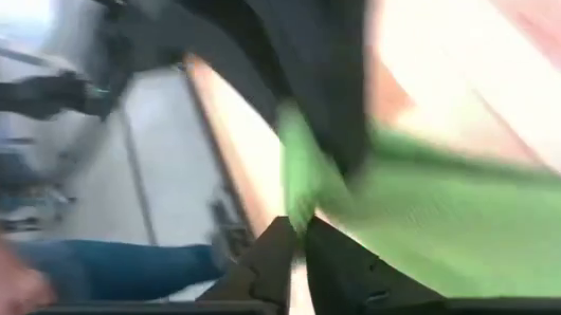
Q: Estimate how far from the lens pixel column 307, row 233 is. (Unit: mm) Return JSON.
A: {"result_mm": 95}
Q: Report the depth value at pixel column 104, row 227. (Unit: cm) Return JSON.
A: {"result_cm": 246.0}
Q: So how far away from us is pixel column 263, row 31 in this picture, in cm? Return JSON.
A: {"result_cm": 10.8}
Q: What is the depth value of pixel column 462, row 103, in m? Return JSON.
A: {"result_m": 0.293}
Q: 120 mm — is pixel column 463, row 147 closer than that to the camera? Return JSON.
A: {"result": false}
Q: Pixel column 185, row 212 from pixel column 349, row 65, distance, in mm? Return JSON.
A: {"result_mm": 1832}
